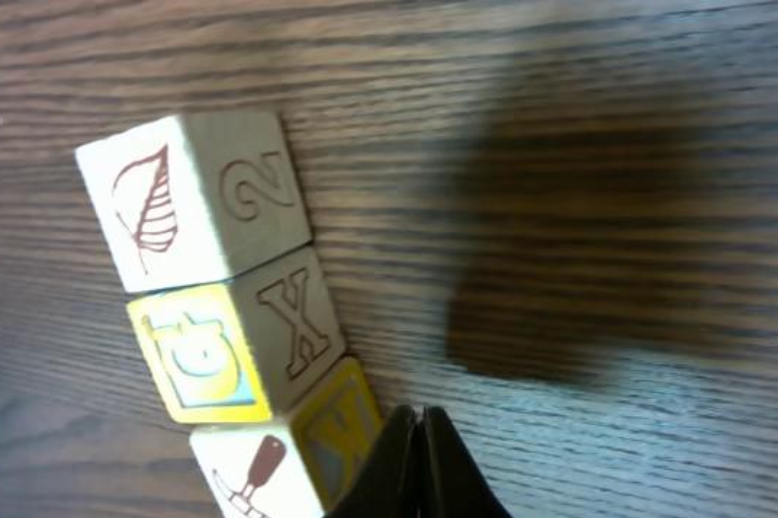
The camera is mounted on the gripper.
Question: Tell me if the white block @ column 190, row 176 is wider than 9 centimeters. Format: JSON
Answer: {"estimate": false}

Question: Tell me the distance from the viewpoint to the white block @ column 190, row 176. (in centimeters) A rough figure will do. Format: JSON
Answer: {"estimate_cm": 8}

